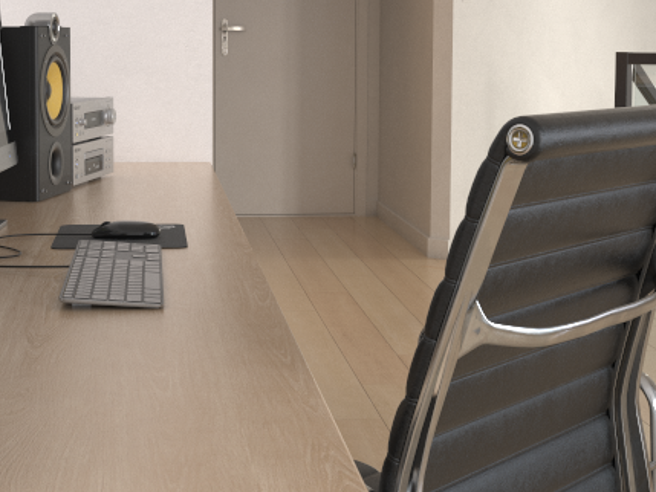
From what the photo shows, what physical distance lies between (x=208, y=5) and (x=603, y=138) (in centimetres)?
219

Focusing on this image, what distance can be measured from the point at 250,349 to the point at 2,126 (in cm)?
116

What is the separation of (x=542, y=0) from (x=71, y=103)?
473 centimetres

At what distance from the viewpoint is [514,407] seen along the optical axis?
1418 mm

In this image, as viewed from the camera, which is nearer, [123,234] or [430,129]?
[123,234]

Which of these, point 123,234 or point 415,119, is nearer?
point 123,234

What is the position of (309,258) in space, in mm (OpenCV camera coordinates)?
(-89, 60, 6515)

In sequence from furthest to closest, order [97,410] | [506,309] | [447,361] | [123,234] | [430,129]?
[430,129]
[123,234]
[506,309]
[447,361]
[97,410]

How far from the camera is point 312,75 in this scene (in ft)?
26.0

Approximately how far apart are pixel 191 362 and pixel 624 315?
1.43 feet

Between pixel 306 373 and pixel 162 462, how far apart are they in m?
0.29

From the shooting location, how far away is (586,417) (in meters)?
1.56

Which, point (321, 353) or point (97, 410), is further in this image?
point (321, 353)

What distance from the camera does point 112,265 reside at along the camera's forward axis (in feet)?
5.78

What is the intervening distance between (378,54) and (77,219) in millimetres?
5821

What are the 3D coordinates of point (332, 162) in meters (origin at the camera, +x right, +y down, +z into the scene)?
(0.03, -0.49, 8.02)

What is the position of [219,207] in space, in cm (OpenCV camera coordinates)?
(-20, -7, 246)

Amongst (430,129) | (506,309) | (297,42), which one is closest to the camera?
(506,309)

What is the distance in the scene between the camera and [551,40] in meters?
7.14

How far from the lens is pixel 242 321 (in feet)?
4.86

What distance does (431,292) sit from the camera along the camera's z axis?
18.7 feet

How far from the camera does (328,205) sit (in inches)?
317

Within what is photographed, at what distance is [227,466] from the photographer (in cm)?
99
